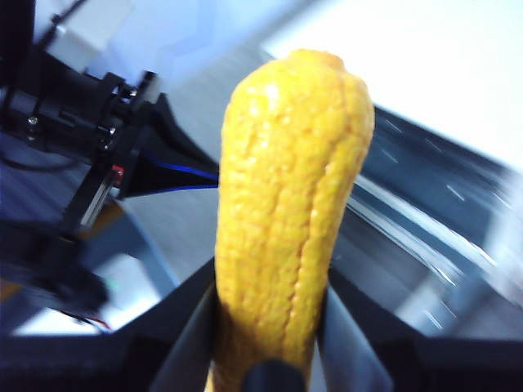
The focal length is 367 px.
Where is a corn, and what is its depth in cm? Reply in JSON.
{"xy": [286, 212], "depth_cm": 8.7}
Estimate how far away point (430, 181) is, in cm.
46.3
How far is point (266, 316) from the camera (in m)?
0.095
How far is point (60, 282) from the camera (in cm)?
38.7
